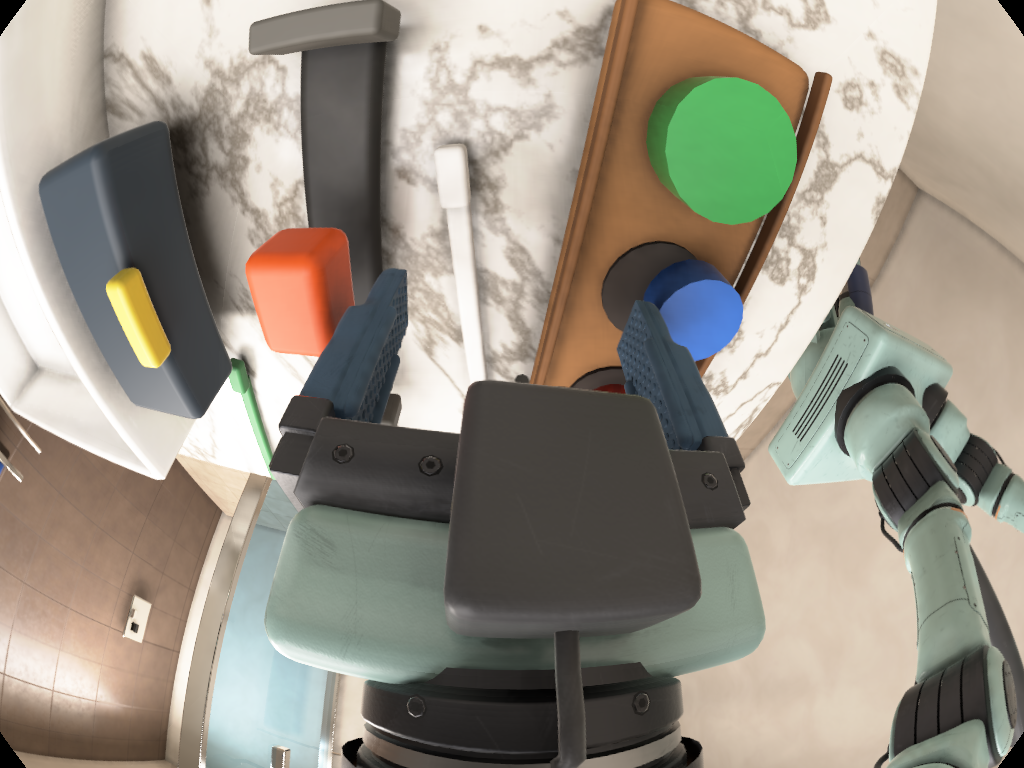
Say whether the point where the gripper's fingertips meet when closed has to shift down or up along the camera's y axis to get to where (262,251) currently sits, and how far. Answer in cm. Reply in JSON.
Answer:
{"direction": "up", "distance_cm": 1.8}

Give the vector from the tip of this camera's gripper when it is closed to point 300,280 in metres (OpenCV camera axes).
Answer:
(-0.077, -0.005, -0.042)

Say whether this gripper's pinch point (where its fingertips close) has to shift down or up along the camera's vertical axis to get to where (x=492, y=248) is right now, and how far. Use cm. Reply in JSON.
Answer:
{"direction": "up", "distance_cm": 4.0}

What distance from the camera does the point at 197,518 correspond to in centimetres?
225.7

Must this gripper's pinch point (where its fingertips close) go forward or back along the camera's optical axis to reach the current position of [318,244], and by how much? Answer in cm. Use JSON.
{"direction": "back", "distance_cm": 3.8}

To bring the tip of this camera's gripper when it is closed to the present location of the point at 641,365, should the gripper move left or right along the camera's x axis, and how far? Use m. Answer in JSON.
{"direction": "right", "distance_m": 0.047}

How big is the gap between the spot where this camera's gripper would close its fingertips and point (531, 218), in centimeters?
5.6

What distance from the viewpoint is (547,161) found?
0.506 ft

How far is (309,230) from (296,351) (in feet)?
0.16

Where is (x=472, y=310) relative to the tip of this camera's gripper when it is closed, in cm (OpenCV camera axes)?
(-2.5, -1.0, 5.1)

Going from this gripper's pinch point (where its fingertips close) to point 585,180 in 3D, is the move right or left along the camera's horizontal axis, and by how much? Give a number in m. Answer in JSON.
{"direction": "right", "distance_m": 0.026}

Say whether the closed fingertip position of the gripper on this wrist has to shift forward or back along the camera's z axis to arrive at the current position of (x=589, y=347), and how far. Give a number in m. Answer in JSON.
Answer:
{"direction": "forward", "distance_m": 0.048}

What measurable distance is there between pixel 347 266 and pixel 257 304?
0.132ft

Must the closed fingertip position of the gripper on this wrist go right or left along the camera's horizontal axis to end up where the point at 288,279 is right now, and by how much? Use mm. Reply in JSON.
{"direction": "left", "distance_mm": 82}

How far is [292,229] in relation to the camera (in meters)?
0.12

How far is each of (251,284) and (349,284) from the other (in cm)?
4.3

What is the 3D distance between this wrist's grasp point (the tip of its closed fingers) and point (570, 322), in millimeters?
46

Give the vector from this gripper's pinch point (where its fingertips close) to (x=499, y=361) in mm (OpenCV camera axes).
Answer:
(-11, 17, 88)

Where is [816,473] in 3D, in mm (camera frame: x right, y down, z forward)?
(509, 150, 466)

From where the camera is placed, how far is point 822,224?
0.16 meters
